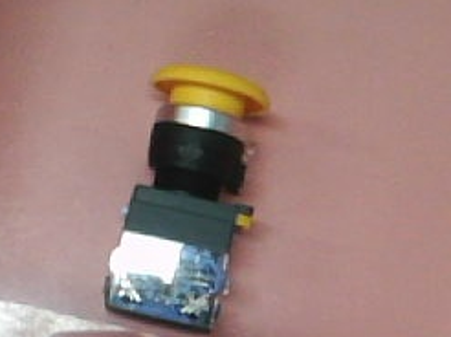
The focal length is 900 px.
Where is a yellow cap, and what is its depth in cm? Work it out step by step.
Location: (193, 86)
Endpoints: (152, 78), (268, 100)
Size in pixels = sqrt((268 - 152)**2 + (100 - 78)**2) = 118 px
True size ~ 3.6 cm
Depth = focal length * true size / size in pixels = 900 * 3.6 / 118 = 27.5 cm
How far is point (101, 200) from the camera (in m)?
0.300
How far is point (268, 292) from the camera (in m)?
0.297
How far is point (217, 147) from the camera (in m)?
0.272
